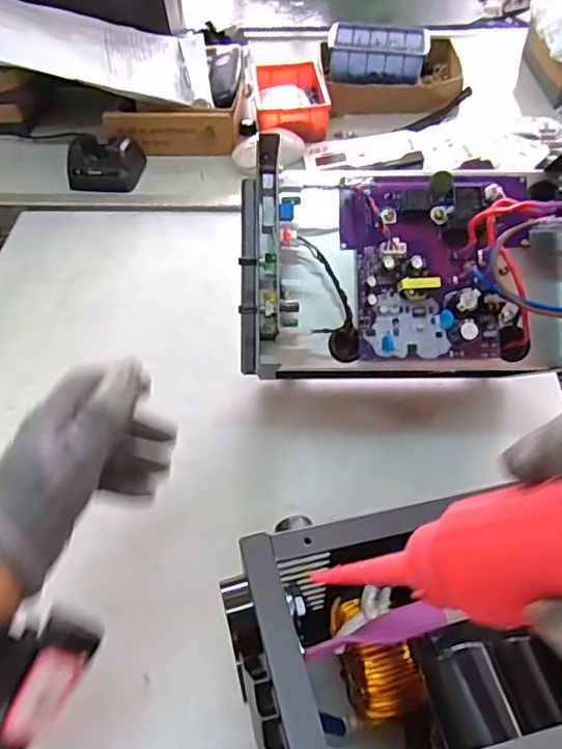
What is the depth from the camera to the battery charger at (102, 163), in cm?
74.7
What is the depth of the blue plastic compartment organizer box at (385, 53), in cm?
88.6
